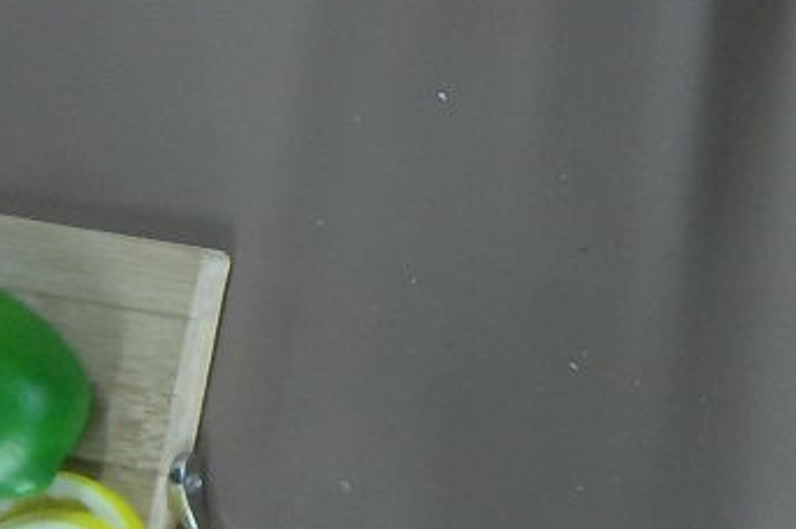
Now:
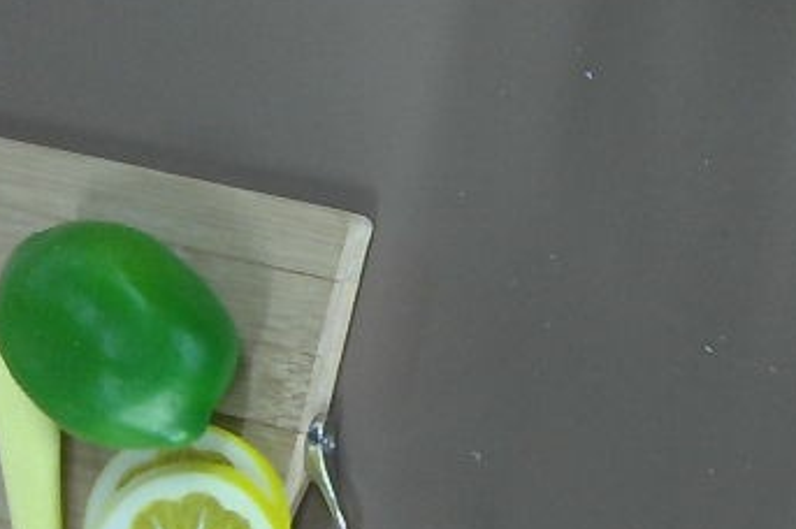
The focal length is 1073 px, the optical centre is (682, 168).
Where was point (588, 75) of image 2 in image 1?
[441, 96]
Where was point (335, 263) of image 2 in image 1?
[188, 300]
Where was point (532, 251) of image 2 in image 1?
[393, 277]
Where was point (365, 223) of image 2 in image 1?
[220, 258]
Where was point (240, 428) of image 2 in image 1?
[98, 472]
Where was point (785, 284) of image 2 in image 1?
[646, 295]
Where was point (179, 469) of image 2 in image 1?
[36, 519]
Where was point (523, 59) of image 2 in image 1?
[375, 83]
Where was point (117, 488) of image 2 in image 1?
out of view
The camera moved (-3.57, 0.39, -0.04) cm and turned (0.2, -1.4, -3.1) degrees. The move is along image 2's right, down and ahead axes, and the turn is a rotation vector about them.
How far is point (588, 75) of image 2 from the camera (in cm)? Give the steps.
In image 1: (441, 96)
Lens distortion: small
Without the rotation = (441, 96) rotated by (-0.2, 1.4, 3.1) degrees = (473, 88)
Parallax in x = 473 − 588 = -115 px
Pixels from centre = 473 − 682 = -209 px
Depth = (focal length × move right − pixels from centre × move ahead) ÷ parallax = (1073 × (-3.57) − (-209) × (-0.04)) ÷ (-115) = (-3830.61 − 8.36) ÷ (-115) = -3838.97 ÷ (-115) = 33.4 cm
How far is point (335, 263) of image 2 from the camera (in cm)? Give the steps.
In image 1: (188, 300)
Lens distortion: small
Without the rotation = (188, 300) rotated by (-0.2, 1.4, 3.1) degrees = (213, 276)
Parallax in x = 213 − 335 = -122 px
Pixels from centre = 213 − 682 = -469 px
Depth = (focal length × move right − pixels from centre × move ahead) ÷ parallax = (1073 × (-3.57) − (-469) × (-0.04)) ÷ (-122) = (-3830.61 − 18.76) ÷ (-122) = -3849.37 ÷ (-122) = 31.6 cm
